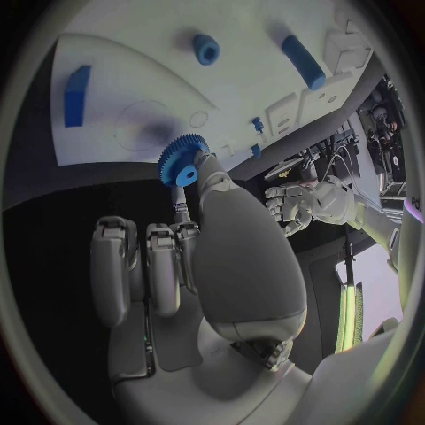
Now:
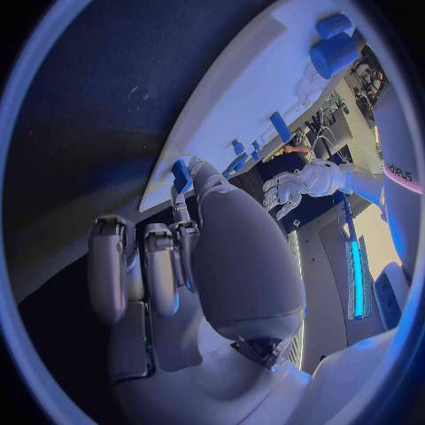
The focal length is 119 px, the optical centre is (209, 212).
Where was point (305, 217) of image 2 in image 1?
[298, 247]
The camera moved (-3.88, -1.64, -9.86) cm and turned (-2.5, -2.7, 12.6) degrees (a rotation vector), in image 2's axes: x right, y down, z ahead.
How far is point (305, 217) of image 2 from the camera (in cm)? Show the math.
In image 1: (298, 247)
Lens distortion: too large to triangulate
Depth ≈ 219.4 cm
